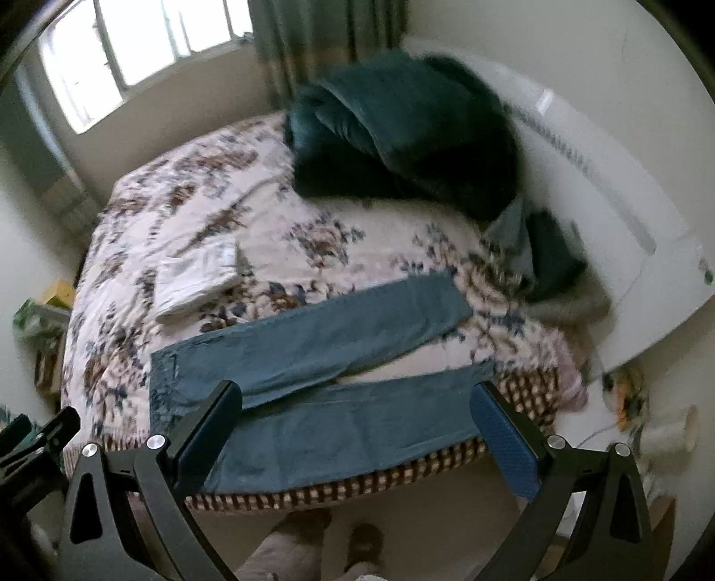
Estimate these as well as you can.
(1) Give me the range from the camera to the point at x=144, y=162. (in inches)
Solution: Roughly 50.6in.
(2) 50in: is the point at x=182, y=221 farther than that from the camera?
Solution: No
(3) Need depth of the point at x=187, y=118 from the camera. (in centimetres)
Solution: Maybe 118.2cm.
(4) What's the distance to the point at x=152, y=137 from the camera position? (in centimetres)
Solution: It's 117.0cm away.
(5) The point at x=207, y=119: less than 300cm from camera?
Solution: Yes
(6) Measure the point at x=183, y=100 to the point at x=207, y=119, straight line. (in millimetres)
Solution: Close to 222mm.
